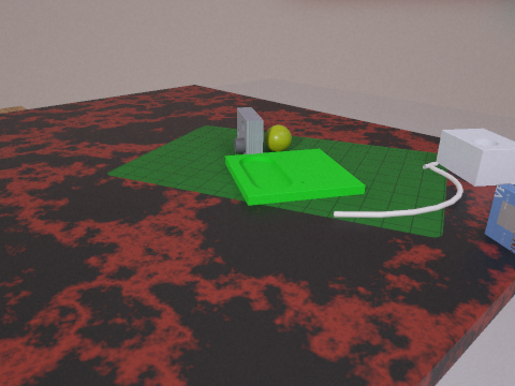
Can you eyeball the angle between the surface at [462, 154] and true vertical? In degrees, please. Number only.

0

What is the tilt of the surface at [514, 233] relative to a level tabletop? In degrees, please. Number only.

90

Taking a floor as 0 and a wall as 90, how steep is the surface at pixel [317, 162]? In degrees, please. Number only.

0

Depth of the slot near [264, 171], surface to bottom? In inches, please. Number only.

0.3

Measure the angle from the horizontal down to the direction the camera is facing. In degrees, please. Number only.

24

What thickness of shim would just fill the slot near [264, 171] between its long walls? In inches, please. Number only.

2.1

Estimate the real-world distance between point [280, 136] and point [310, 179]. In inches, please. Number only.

5.4

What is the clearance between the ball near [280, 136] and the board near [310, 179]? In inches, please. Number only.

0.7

